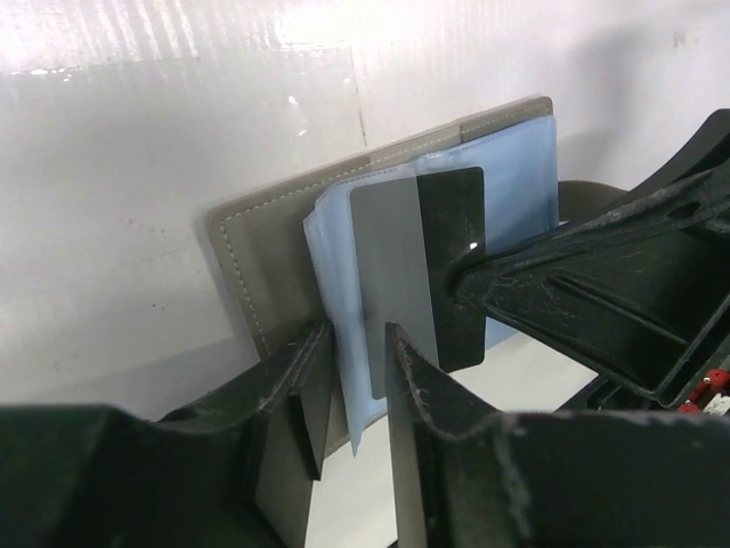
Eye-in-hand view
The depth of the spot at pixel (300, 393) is 9.5 centimeters.
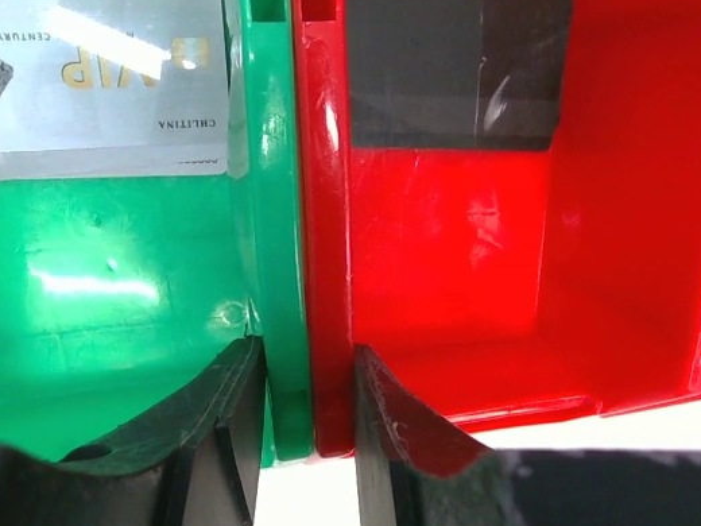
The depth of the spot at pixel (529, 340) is 21.9 centimeters.
